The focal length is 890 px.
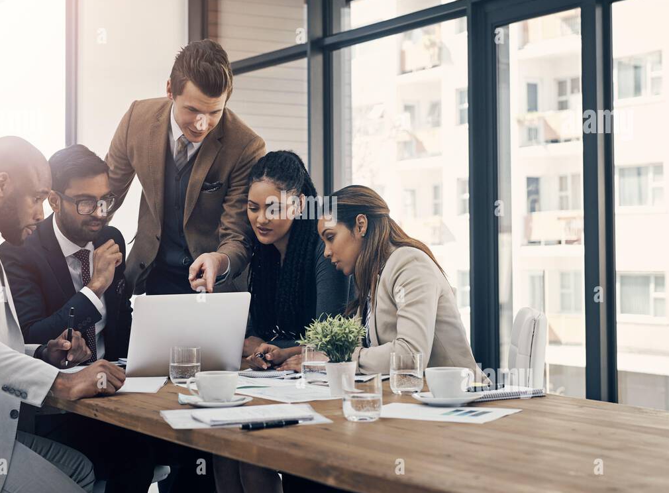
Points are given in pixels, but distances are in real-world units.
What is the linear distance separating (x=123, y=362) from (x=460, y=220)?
1.99 m

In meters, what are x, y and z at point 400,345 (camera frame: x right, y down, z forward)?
(0.20, 0.30, 2.70)

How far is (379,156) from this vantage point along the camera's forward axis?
15.9 ft

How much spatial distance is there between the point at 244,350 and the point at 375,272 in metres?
0.61

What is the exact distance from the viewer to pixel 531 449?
1620 mm

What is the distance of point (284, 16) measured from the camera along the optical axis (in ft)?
17.8

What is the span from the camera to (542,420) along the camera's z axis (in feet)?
6.37

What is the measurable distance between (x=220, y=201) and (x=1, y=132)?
7.14 feet

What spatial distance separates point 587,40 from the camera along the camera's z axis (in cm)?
372

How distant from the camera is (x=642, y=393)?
143 inches

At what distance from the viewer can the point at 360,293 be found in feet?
10.3

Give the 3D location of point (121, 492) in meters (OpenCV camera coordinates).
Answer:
(-0.67, 0.77, 2.77)

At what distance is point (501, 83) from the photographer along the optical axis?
4151 millimetres

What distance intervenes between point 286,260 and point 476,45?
57.9 inches

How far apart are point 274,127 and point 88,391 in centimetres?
349

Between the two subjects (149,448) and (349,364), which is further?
(149,448)

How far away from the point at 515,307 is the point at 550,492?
2.83 m

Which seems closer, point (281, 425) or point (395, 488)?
point (395, 488)

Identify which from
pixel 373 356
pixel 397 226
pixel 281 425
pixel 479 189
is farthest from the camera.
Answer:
pixel 479 189

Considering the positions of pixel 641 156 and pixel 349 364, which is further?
pixel 641 156

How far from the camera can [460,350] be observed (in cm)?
288

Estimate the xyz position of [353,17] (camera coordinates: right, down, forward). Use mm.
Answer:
(106, -1293, 5001)

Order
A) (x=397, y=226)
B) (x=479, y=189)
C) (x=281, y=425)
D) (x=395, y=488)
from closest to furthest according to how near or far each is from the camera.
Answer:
(x=395, y=488) < (x=281, y=425) < (x=397, y=226) < (x=479, y=189)
